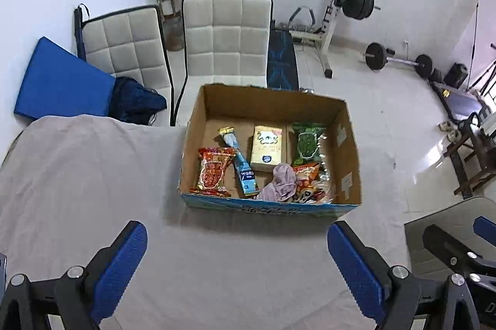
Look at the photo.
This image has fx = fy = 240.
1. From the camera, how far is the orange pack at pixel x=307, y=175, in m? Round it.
It's about 0.46 m away.
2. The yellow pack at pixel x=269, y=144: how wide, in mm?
Somewhere near 65 mm.
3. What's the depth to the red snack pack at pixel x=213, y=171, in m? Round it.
0.48 m or so.
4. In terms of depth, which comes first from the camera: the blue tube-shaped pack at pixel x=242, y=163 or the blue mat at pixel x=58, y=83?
Going with the blue tube-shaped pack.
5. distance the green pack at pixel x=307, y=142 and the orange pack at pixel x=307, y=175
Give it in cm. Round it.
About 8 cm, straight-line.
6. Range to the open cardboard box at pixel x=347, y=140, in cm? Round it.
I'd say 47 cm.
